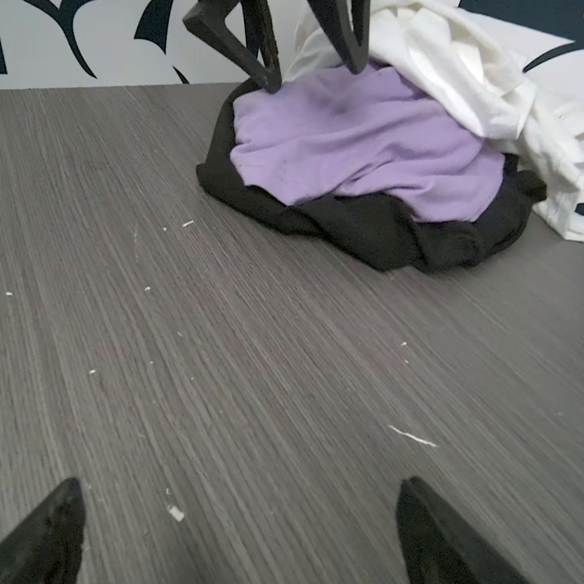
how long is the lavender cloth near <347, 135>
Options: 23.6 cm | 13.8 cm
23.6 cm
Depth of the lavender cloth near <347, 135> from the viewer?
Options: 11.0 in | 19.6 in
11.0 in
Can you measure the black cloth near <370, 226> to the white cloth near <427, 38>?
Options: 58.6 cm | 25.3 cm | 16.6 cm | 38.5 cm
16.6 cm
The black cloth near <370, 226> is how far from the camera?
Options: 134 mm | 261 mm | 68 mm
261 mm
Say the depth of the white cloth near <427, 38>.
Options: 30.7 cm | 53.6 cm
30.7 cm
